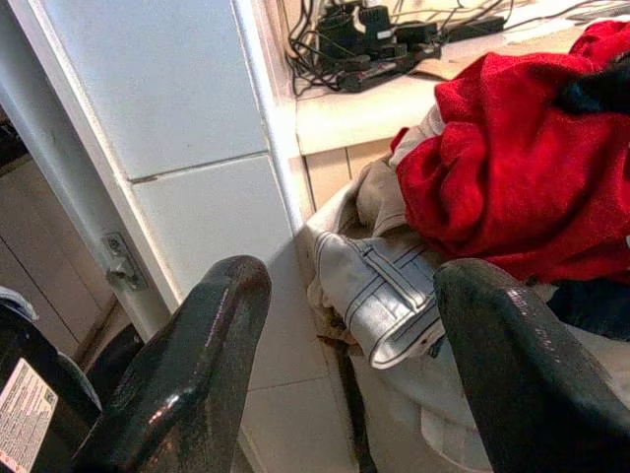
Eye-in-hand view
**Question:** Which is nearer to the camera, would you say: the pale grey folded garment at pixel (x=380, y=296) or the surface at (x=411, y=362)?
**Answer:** The pale grey folded garment at pixel (x=380, y=296).

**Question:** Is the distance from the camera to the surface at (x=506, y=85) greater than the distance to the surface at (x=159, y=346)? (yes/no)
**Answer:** Yes.

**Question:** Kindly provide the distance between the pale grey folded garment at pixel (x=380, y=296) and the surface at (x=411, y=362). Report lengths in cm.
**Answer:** 8.2 cm.

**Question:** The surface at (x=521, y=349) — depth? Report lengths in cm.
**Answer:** 6.5 cm.

